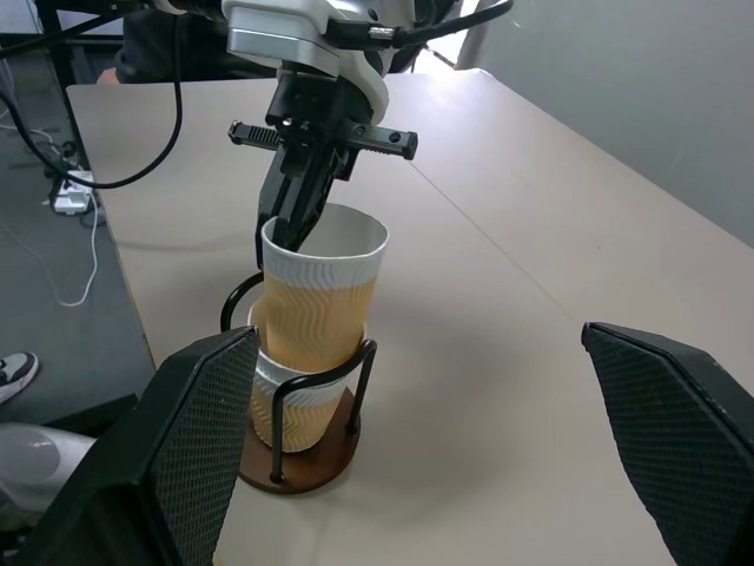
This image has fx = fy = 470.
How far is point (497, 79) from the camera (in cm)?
102.1
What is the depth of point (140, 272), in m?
0.431
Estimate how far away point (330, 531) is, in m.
0.304
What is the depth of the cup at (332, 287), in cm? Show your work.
Actual size ≈ 5.7 cm
Edges: (266, 288), (374, 287)
Apparent size = √((374 − 266)² + (288 − 287)²) = 108 px
Distance = focal length × actual size ÷ apparent size = 470 × 5.7 ÷ 108 = 24.8 cm
